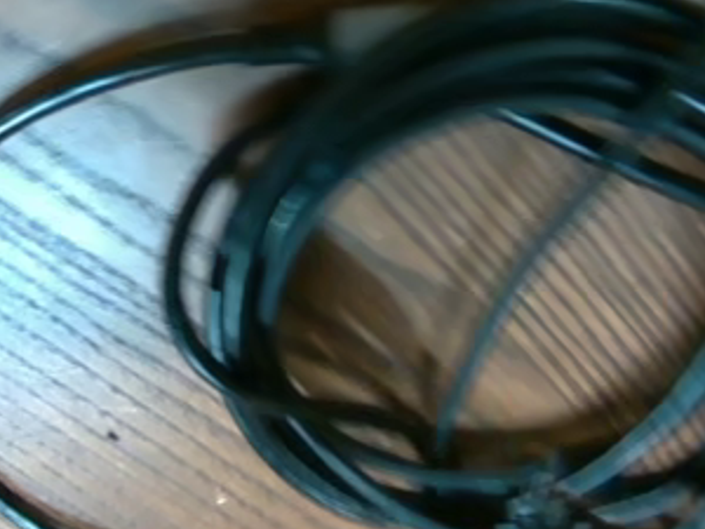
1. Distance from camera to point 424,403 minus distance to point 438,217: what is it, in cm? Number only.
2.4
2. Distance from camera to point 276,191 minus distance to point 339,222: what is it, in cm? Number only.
-2.2
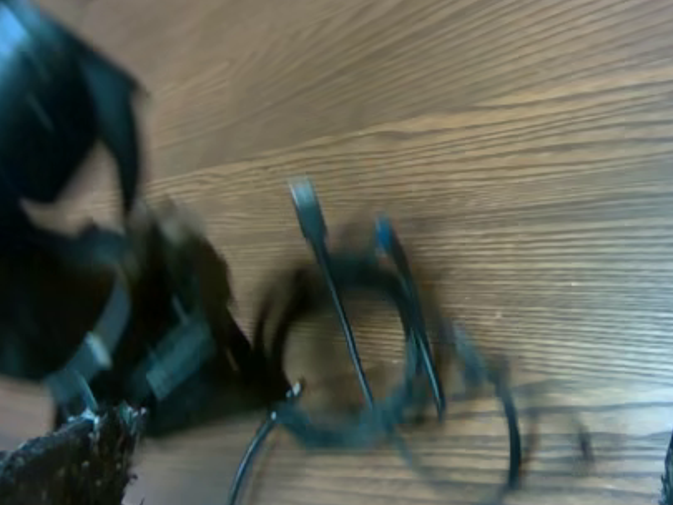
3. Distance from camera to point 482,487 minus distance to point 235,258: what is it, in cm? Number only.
-18.9
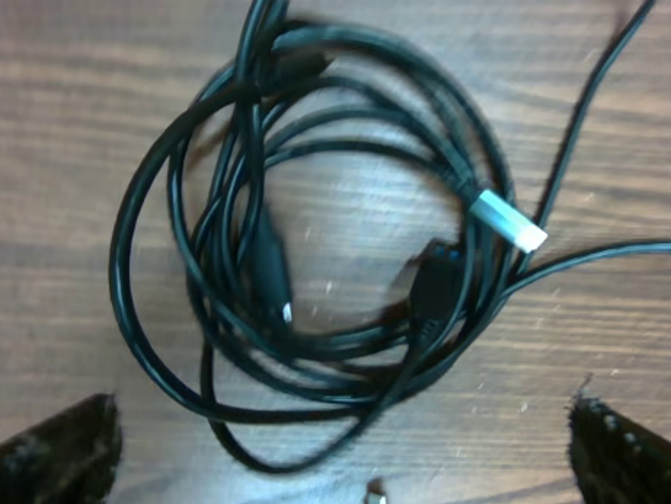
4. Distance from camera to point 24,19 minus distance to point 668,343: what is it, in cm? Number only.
-2.7
